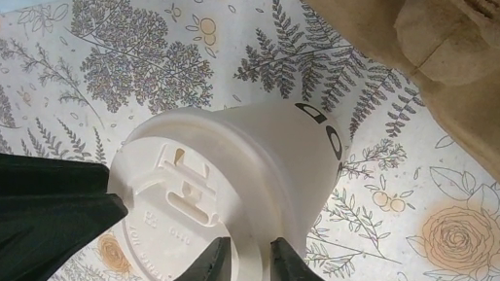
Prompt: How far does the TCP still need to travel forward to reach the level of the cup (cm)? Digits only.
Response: 1.3

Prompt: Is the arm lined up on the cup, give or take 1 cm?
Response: no

